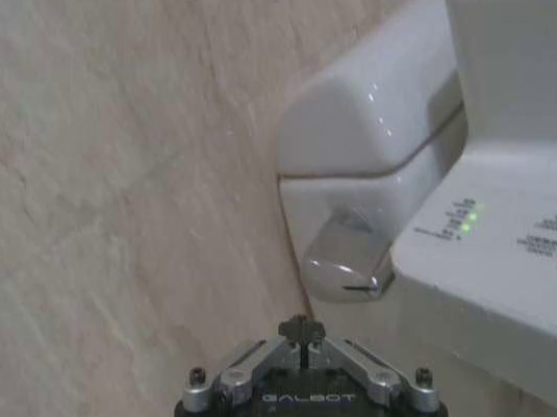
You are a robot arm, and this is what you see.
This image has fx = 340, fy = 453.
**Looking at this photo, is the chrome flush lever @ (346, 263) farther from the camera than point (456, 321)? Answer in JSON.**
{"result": true}

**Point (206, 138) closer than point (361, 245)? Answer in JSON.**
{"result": false}

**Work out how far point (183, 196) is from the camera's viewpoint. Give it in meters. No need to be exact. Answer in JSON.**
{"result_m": 0.35}

